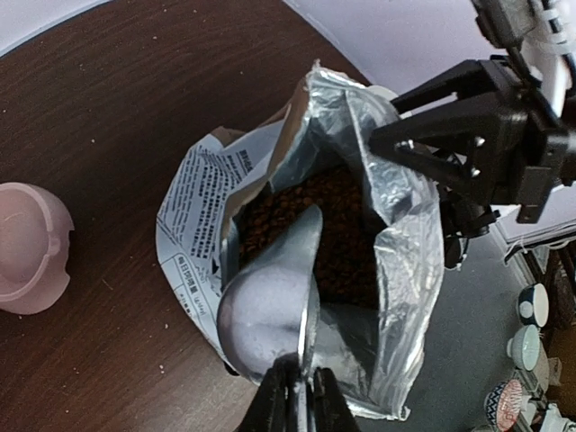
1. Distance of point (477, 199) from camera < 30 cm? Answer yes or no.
Yes.
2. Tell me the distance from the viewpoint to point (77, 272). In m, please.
0.298 m.
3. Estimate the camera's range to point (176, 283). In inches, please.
9.2 in.
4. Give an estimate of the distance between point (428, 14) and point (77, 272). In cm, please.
72.2 cm.
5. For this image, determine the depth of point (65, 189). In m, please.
0.313 m.
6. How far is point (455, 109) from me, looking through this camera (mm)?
133 mm.
